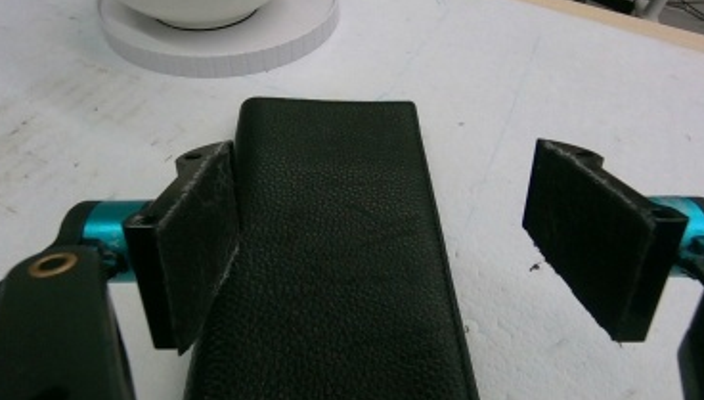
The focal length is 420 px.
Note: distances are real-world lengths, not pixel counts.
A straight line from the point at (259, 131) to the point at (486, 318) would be 0.131 m long.
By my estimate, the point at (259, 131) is 0.199 m from the camera.
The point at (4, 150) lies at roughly 0.208 m from the camera.
